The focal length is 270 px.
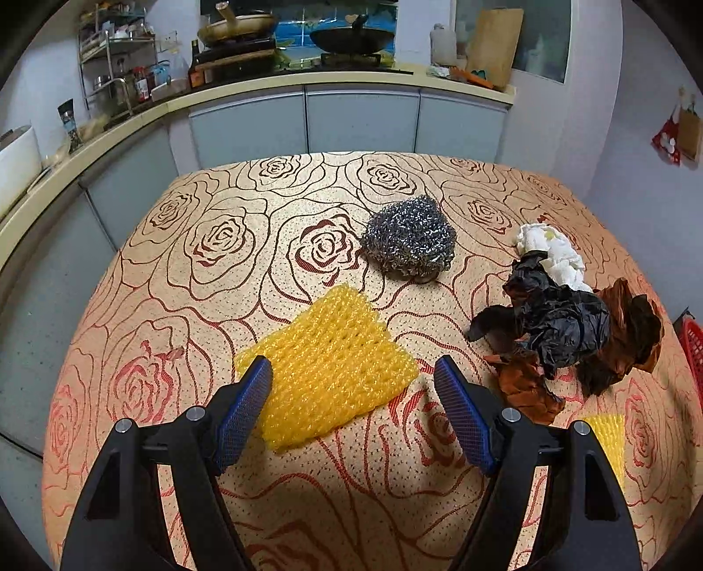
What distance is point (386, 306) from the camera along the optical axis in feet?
0.556

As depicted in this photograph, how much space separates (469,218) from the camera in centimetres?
24.0

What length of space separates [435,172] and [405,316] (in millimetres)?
237

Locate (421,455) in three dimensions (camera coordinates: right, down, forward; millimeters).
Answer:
(34, 78, 110)

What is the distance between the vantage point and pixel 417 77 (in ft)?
2.066

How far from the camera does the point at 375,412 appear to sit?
0.126 m

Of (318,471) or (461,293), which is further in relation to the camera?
(461,293)

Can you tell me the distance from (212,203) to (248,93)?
592 millimetres

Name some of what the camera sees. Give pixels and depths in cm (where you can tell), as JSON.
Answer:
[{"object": "yellow foam net", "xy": [330, 365]}, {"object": "black plastic wad", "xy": [558, 316], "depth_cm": 10.4}, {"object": "rose-patterned table", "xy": [220, 272], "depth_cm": 18.8}, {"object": "steel scourer", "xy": [411, 237], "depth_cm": 16.2}]

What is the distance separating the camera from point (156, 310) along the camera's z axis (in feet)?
0.535

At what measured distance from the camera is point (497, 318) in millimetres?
139

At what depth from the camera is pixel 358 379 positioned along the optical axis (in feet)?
0.386

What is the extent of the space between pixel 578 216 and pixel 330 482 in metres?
0.426

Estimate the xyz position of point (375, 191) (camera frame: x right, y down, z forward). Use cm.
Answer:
(2.5, -10.4, 26.7)

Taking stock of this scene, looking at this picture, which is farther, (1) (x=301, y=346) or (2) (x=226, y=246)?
(2) (x=226, y=246)

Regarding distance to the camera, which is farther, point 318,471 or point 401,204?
point 401,204

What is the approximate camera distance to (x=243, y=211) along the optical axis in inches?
9.55

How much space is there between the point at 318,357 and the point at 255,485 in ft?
0.236
